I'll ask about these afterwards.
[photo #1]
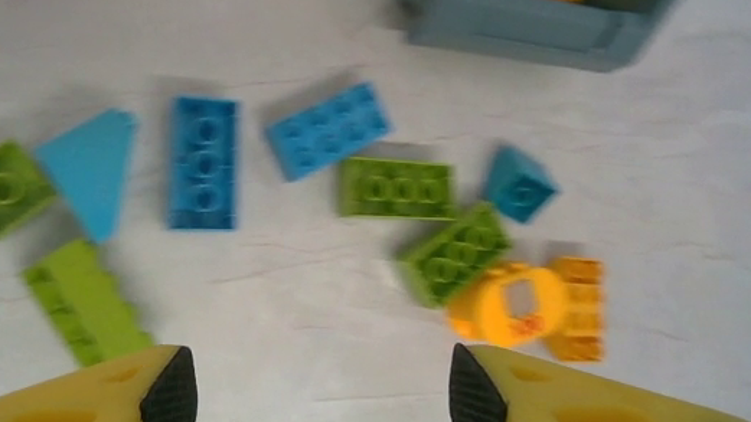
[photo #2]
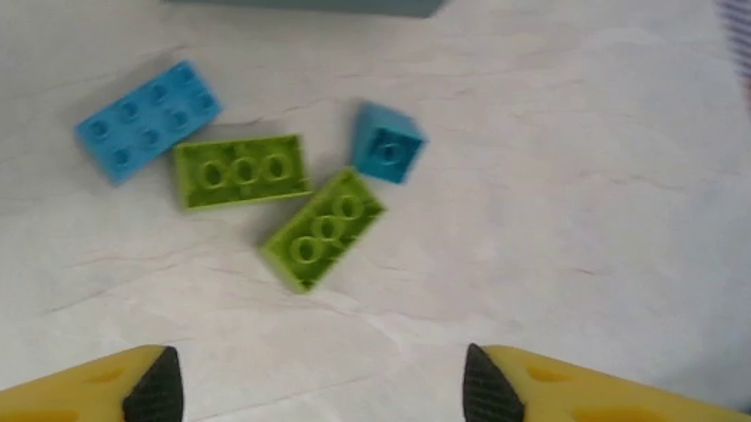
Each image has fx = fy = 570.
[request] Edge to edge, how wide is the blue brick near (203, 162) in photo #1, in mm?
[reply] 30
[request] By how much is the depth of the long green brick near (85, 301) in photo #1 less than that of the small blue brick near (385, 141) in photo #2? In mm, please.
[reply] 75
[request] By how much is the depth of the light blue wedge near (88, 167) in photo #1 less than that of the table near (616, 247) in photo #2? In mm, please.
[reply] 149
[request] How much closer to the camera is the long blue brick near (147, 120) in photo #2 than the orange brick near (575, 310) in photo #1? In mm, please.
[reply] 79
